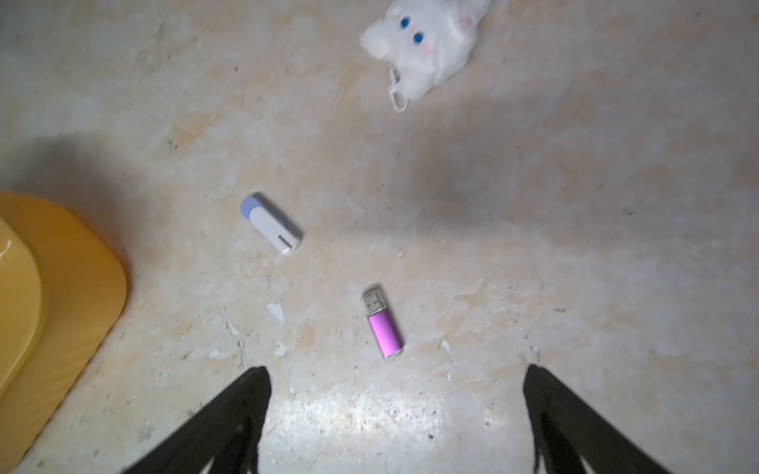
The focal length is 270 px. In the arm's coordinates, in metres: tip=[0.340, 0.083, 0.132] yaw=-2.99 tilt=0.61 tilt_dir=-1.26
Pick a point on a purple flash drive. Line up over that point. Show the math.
Purple flash drive: pixel (380, 320)
Going straight down, the gripper lands at: (408, 324)
Gap right in the picture: about -0.022 m
Gap up in the picture: about 0.003 m
Picture right, in the arm's axes = (cos(yaw), sin(yaw)) = (cos(-2.99), sin(-2.99)) = (-0.989, -0.151)
Picture up, in the arm's axes = (-sin(yaw), cos(yaw)) = (0.151, -0.989)
Move = gap right * picture right + gap up * picture up = -0.022 * (-0.989, -0.151) + 0.003 * (0.151, -0.989) = (0.022, 0.000) m
Target = tip + move = (0.340, 0.083) + (0.022, 0.000) = (0.362, 0.083) m
Length of the move = sqrt(0.022^2 + 0.000^2) = 0.022 m
Lined up before moving (within 0.02 m)? 0.022 >= 0.02, so no
